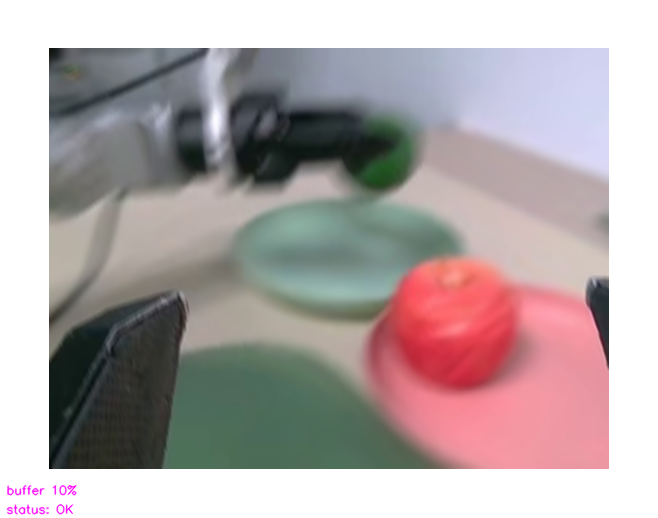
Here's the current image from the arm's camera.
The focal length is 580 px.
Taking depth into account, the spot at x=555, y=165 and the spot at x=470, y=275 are 498 millimetres apart.
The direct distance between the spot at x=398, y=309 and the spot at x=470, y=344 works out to 47 millimetres.
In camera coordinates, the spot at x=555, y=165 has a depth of 772 millimetres.
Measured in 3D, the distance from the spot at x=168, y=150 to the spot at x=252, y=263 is 119 millimetres.
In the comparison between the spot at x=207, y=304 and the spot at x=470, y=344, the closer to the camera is the spot at x=470, y=344.
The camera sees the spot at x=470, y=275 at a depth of 344 millimetres.
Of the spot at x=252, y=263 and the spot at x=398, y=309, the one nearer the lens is the spot at x=398, y=309.
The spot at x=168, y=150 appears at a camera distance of 385 millimetres.
